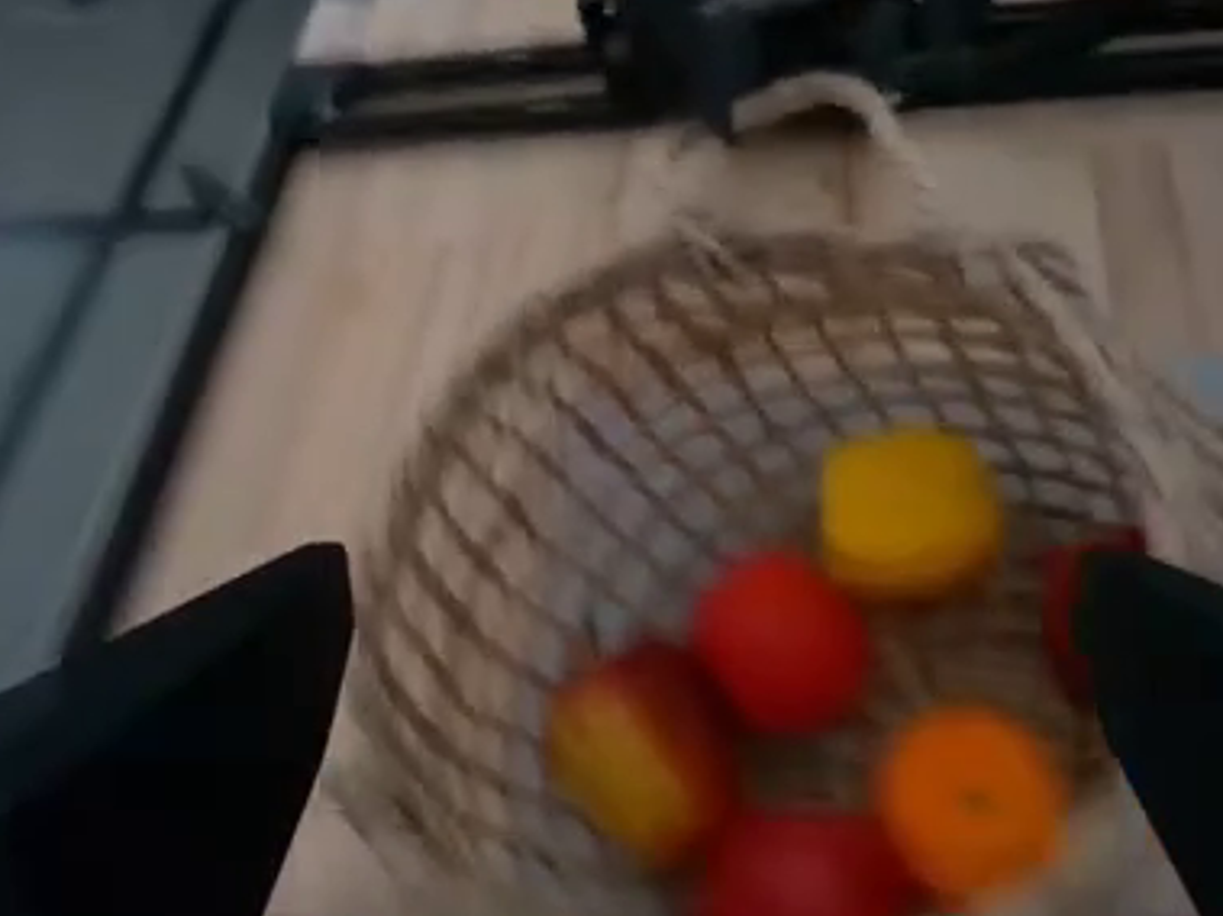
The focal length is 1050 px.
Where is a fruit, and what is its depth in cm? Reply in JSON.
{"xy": [776, 617], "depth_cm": 42.2}
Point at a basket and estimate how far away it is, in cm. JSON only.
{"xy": [640, 420], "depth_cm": 47.7}
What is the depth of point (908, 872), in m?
0.385
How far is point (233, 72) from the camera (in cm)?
229.3
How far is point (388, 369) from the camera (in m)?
0.617
